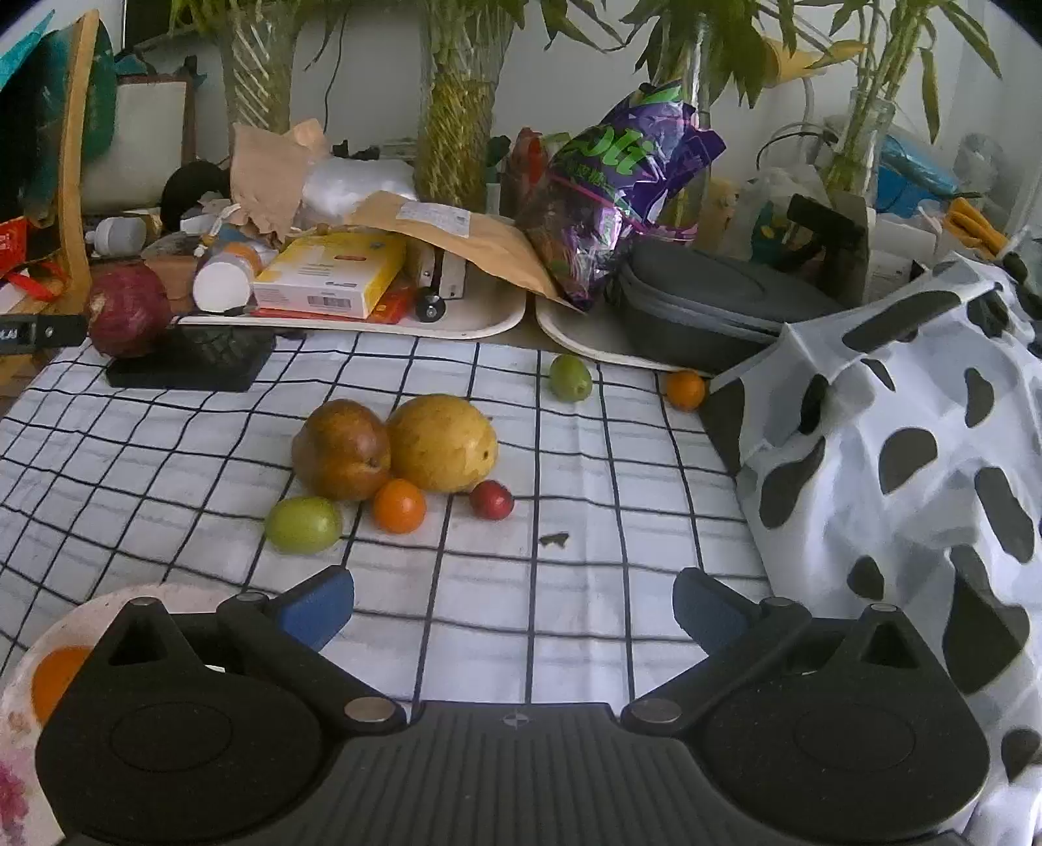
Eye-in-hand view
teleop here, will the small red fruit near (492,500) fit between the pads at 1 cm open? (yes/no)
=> no
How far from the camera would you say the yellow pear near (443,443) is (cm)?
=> around 23.1 cm
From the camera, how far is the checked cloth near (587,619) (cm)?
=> around 21.8 cm
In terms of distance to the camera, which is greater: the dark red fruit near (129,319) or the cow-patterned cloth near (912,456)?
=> the dark red fruit
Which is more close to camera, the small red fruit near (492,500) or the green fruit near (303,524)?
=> the green fruit
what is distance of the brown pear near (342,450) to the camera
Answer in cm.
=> around 21.2 cm
